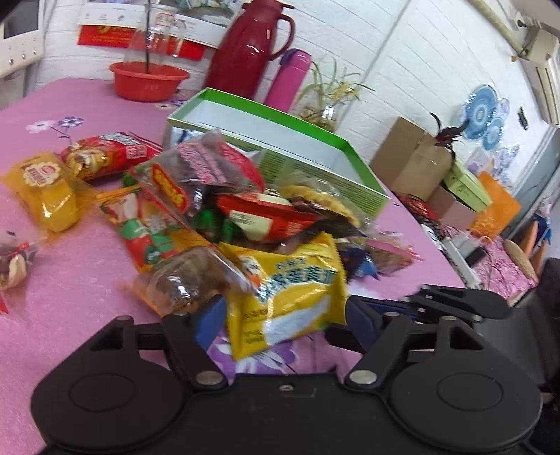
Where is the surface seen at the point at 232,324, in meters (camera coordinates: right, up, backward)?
(-0.034, -0.054, -0.157)

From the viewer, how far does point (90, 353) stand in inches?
2.23

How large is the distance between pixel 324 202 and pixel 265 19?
1.622 ft

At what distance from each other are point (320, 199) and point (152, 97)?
0.424m

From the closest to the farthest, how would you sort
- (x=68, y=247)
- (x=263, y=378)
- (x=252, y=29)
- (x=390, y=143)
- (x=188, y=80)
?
1. (x=263, y=378)
2. (x=68, y=247)
3. (x=252, y=29)
4. (x=188, y=80)
5. (x=390, y=143)

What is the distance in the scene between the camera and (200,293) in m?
0.140

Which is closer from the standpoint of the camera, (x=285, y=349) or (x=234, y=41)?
(x=285, y=349)

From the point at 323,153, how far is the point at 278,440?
0.480 metres

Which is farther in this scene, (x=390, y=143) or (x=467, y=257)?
(x=390, y=143)

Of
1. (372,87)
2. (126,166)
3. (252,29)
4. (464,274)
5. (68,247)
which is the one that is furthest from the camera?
(372,87)

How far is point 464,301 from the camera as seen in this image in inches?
6.60

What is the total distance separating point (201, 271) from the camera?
144mm

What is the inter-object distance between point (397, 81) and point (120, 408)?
959 mm

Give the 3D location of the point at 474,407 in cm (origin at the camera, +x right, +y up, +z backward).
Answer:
(4.4, -3.9, -3.9)

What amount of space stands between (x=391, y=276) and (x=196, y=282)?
0.821 feet

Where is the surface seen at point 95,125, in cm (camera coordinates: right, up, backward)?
(-28.4, 17.0, -28.2)

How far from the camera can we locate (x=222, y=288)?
0.148 meters

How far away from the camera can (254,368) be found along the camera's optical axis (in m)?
0.158

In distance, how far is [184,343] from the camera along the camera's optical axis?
0.244 ft

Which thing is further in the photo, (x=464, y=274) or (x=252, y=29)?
(x=464, y=274)

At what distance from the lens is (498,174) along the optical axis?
1237 millimetres

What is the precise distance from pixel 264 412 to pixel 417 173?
37.11 inches

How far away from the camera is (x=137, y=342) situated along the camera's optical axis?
2.96 inches
